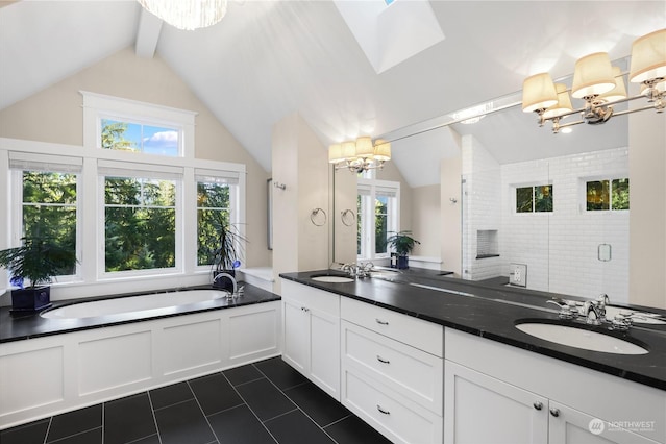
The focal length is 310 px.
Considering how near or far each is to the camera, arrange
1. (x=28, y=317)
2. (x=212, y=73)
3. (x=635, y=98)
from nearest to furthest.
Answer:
(x=635, y=98), (x=28, y=317), (x=212, y=73)

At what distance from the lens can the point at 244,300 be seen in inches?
124

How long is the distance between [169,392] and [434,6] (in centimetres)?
328

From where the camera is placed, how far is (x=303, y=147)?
10.4 ft

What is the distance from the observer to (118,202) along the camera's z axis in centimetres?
363

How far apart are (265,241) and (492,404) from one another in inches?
146

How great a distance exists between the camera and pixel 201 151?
13.4 ft

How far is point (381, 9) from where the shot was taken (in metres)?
2.15

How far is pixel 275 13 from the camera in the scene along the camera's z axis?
2396 millimetres

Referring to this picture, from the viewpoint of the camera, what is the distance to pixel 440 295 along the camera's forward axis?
6.49 ft

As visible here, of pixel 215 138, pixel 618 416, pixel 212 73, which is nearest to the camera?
pixel 618 416

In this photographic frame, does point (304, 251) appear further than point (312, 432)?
Yes

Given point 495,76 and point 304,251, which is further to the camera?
point 304,251

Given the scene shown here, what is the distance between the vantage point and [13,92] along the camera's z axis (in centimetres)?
284

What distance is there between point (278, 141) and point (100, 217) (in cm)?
216

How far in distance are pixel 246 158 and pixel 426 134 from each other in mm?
2821

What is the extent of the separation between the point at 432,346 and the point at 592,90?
1396mm

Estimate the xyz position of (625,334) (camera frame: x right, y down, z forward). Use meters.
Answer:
(1.16, 0.45, 1.25)

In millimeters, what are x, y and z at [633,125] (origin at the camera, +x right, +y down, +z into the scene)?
(1324, -426, 1388)

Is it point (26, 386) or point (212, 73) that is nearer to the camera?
point (26, 386)

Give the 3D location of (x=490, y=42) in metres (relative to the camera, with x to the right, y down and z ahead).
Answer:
(0.88, -1.00, 1.75)

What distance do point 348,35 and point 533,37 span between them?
3.72 ft

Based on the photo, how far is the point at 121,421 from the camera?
2.14 m
